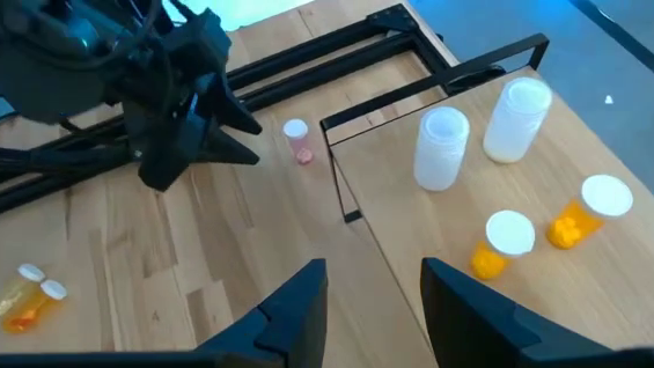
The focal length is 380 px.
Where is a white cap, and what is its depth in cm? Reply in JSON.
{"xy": [605, 191], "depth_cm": 21.1}
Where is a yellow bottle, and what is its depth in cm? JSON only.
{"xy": [21, 319], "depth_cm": 42.3}
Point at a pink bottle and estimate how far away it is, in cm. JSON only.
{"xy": [294, 127], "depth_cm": 43.9}
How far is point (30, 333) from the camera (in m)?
0.42
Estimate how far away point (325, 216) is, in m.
0.45
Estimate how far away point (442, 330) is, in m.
0.09
